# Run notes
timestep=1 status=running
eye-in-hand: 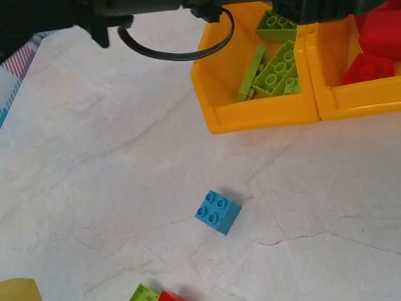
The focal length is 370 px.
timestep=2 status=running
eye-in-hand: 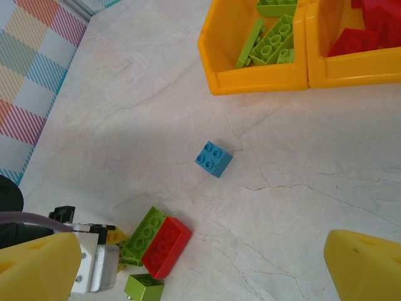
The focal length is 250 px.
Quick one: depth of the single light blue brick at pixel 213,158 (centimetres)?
29.3
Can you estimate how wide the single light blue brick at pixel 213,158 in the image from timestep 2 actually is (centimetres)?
3.6
